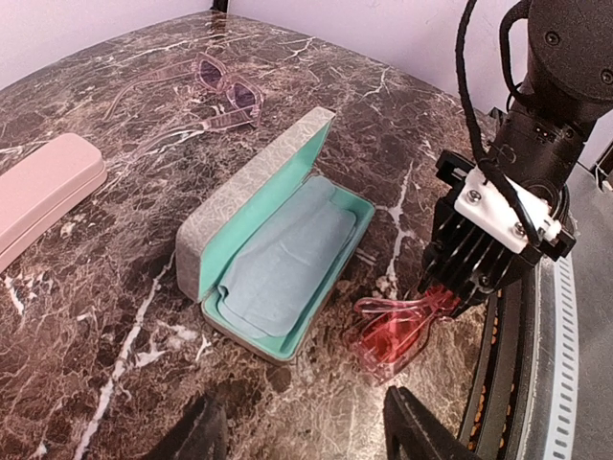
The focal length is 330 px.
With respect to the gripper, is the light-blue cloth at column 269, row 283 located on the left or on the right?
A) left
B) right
A
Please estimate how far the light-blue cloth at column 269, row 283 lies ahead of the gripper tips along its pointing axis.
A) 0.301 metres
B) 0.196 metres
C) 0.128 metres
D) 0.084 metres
C
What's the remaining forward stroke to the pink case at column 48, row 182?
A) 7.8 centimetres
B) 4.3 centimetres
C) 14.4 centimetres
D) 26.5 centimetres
C
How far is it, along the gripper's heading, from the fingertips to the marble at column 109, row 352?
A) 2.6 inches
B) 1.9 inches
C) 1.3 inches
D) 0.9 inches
A
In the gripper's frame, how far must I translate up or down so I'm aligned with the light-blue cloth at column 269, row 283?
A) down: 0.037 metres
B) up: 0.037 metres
A
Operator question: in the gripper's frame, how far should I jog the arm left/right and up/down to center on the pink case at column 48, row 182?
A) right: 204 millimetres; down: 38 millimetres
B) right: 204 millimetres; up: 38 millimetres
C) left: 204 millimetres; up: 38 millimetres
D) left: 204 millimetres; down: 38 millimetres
C
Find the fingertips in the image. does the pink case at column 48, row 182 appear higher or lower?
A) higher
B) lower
A
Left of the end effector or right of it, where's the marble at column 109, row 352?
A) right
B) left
B
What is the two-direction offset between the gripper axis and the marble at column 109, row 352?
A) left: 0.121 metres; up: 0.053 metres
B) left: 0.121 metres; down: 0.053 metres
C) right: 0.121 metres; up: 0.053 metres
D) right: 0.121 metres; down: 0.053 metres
B
